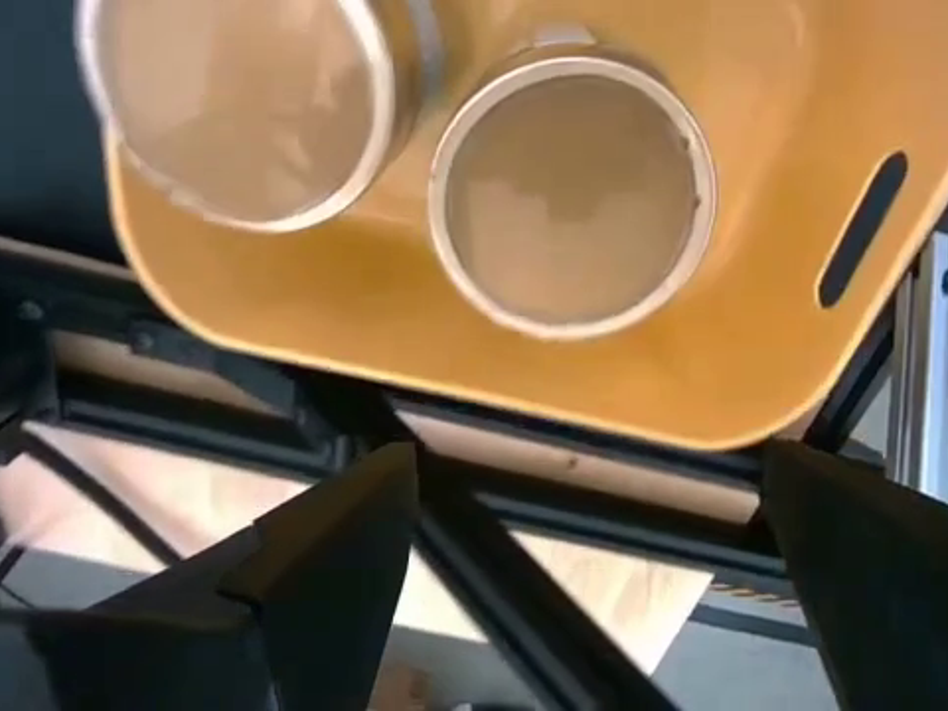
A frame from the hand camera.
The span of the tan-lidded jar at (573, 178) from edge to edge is 6.4 centimeters.
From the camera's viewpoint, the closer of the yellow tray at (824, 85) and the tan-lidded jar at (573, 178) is the tan-lidded jar.
